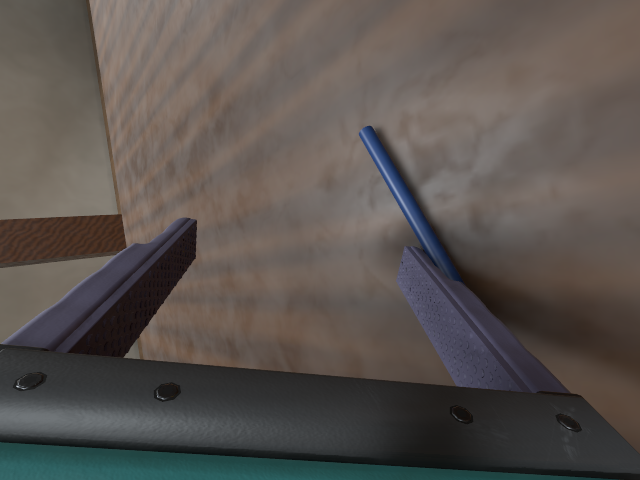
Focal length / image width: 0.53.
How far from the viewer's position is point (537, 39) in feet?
0.512

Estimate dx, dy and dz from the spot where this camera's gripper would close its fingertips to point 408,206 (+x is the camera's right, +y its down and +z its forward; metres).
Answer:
(0.062, -0.026, -0.004)

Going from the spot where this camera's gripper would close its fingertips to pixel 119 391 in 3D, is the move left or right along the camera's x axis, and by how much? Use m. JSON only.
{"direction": "left", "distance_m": 0.026}

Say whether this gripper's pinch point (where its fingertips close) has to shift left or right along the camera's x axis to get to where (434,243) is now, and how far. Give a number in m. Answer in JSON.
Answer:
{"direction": "right", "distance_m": 0.075}

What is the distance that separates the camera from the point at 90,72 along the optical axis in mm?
4204

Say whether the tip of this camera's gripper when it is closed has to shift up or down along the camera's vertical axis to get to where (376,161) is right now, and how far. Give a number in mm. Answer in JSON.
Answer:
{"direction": "up", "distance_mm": 56}

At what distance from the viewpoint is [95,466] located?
5.1cm

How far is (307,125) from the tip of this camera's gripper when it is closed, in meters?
0.120

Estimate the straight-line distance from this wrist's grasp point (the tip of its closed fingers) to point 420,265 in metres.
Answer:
0.068

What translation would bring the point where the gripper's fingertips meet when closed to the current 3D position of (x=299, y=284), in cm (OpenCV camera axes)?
(-0.7, 3.2, 9.8)

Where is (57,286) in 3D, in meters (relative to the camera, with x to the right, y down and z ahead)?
(-2.741, 0.486, 3.672)

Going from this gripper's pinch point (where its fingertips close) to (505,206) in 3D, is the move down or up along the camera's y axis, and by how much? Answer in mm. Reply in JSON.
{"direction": "up", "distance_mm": 23}

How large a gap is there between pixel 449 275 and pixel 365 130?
0.103m

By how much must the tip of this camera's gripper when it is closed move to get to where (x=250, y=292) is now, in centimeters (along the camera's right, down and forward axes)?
(-6.3, 4.9, 16.5)

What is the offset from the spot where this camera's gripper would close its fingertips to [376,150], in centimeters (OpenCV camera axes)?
(4.6, -6.2, 1.0)

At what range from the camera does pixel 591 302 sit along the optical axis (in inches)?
5.94

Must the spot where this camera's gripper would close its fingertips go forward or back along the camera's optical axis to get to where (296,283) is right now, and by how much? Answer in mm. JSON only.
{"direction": "forward", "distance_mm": 102}

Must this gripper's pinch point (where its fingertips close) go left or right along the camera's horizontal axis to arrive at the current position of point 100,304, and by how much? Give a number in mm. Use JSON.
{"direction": "left", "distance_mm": 56}
